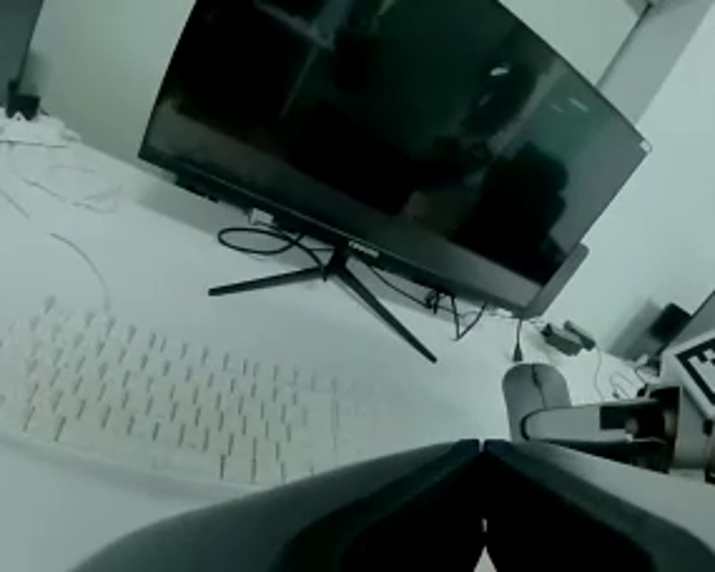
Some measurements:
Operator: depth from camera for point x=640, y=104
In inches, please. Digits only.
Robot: 26
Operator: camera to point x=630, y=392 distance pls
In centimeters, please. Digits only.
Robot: 78
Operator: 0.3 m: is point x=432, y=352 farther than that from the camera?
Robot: yes
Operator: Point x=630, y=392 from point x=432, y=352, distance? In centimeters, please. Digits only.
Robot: 62
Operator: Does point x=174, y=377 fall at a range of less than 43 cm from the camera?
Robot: yes
